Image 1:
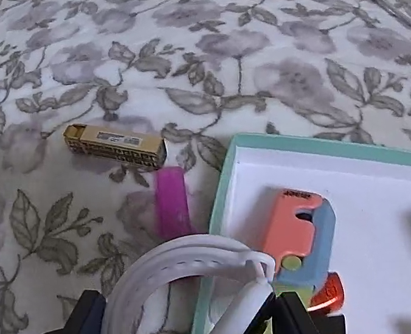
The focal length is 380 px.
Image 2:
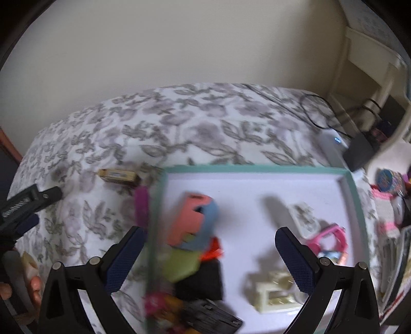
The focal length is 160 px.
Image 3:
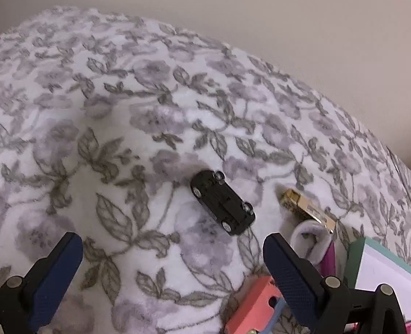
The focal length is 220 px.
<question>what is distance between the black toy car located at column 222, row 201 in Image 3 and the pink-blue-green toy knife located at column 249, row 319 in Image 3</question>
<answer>About 11.6 cm</answer>
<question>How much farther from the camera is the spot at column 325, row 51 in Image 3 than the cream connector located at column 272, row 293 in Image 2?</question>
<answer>25.6 cm</answer>
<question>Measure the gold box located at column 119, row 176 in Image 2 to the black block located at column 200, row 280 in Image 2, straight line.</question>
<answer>About 18.6 cm</answer>
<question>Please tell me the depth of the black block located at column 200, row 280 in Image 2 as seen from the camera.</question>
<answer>About 13.3 cm</answer>
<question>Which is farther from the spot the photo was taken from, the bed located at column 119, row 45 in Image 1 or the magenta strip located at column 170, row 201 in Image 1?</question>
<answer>The bed</answer>
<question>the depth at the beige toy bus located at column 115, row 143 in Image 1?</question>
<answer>About 26.9 cm</answer>
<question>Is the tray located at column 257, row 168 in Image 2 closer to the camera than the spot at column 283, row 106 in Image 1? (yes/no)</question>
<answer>Yes</answer>
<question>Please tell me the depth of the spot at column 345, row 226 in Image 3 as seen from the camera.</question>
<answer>About 26.8 cm</answer>
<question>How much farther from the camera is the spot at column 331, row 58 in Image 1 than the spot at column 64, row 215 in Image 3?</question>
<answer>15.0 cm</answer>
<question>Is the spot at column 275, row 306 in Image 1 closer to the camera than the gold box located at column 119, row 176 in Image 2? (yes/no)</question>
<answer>Yes</answer>
